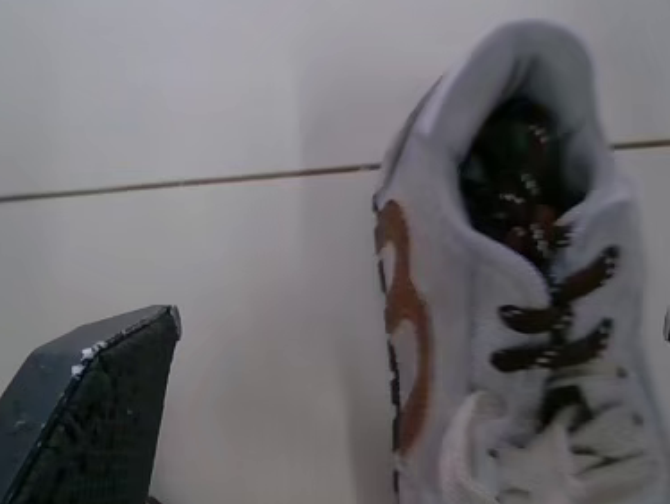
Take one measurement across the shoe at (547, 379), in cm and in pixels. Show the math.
True size ~ 6.1 cm
Opposite edges: (397, 416), (642, 357)
Size in the image = sqrt((642 - 397)**2 + (416 - 357)**2) = 252 px
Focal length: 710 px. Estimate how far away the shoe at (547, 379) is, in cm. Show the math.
Depth = focal length * true size / size in the image = 710 * 6.1 / 252 = 17.2 cm
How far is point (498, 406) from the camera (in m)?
0.160
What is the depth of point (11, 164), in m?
0.223
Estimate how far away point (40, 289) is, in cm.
21.0
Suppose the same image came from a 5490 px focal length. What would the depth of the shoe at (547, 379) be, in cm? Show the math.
Depth = focal length * true size / size in the image = 5490 * 6.1 / 252 = 132.9 cm
